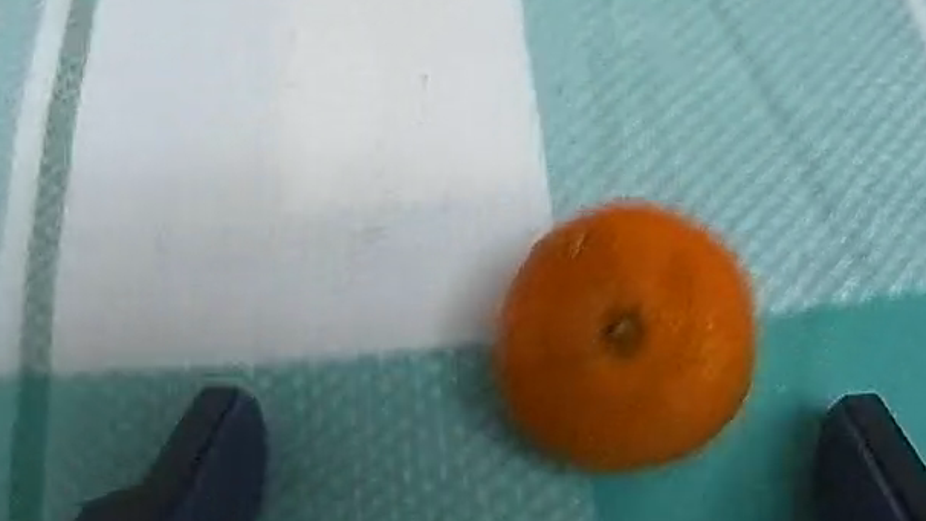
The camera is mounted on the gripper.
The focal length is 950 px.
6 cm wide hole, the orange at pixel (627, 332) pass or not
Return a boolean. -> true
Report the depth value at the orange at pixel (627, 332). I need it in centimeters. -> Around 10.6 cm.
